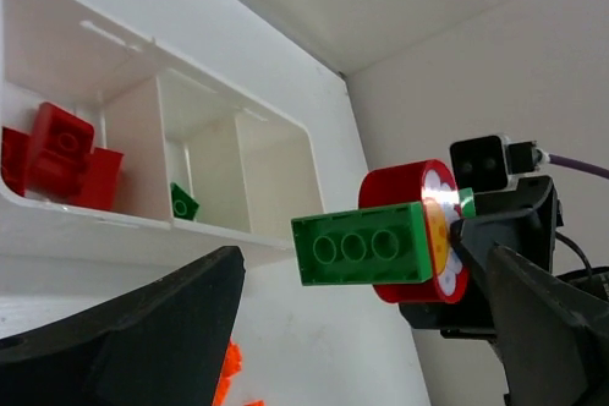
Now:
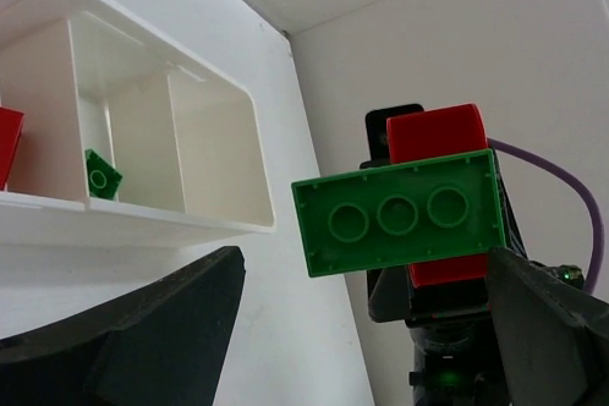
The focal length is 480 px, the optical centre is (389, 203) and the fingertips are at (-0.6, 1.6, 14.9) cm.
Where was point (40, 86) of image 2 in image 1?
[136, 131]
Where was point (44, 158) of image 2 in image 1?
[138, 190]
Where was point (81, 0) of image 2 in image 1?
[167, 60]
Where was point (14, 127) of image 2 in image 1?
[116, 166]
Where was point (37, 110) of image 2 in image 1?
[133, 152]
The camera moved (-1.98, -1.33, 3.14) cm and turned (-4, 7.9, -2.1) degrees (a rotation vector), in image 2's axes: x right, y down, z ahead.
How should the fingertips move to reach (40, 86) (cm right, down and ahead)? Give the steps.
Match in image 1: (136, 131)
Lens distortion: small
Without the rotation = (136, 131) rotated by (4, -7.9, 2.1) degrees = (43, 77)
Disparity in y = 77 − 86 = -9 px, too small to triangulate
Depth ≈ 29.2 cm
Right of the camera ≈ -21.5 cm
Down from the camera ≈ -7.3 cm
From the fingertips = (right, down, depth) − fingertips = (-21.5, -7.3, 29.2) − (-0.6, 1.6, 14.9) = (-20.9, -8.9, 14.3) cm
Between the fingers? no
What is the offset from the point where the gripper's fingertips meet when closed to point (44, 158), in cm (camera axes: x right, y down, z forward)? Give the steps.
Match in image 1: (138, 190)
Lens distortion: small
Without the rotation = (138, 190) rotated by (4, -7.9, 2.1) degrees = (46, 142)
Disparity in y = 142 − 158 = -16 px
Pixels from centre = 142 − 203 = -61 px
Depth = (focal length × move down − pixels from centre × move ahead) ÷ disparity = (480 × (-1.33) − (-61) × 3.14) ÷ (-16) = (-638.4 − (-191.54)) ÷ (-16) = -446.86 ÷ (-16) = 27.9 cm
Right of the camera ≈ -20.3 cm
Down from the camera ≈ -2.7 cm
From the fingertips = (right, down, depth) − fingertips = (-20.3, -2.7, 27.9) − (-0.6, 1.6, 14.9) = (-19.7, -4.3, 13.0) cm
Between the fingers? no
